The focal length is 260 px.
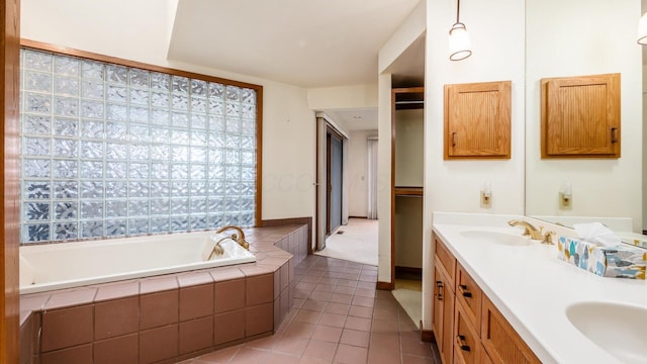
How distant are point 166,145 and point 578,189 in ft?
10.5

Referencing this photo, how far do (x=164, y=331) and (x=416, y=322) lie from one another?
1720 millimetres

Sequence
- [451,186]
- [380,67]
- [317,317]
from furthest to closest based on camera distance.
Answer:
[380,67]
[317,317]
[451,186]

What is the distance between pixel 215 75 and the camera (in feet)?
9.80

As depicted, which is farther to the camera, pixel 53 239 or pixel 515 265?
pixel 53 239

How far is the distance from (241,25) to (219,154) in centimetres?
138

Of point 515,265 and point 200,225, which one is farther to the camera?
point 200,225

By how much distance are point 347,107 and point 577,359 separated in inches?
131

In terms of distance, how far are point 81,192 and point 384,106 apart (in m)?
2.87

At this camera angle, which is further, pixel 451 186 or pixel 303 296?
pixel 303 296

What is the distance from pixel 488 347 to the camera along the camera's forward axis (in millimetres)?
826

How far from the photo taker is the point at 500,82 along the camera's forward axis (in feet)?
5.31

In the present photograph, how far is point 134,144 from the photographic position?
254 centimetres

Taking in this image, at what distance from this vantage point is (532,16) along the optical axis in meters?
1.55

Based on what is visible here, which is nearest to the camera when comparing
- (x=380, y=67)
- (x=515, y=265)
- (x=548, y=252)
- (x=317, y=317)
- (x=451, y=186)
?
(x=515, y=265)

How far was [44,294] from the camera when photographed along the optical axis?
140 cm

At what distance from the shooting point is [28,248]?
6.68 ft

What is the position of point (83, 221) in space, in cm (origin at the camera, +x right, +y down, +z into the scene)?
(-213, 35, 233)

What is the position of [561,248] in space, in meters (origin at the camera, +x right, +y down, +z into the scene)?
(0.95, 0.26, 1.05)

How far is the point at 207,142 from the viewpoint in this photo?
2.92 m

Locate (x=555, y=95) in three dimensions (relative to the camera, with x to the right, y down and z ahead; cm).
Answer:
(122, -45, 138)

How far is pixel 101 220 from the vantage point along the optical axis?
2.40 metres

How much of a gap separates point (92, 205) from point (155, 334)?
1566mm
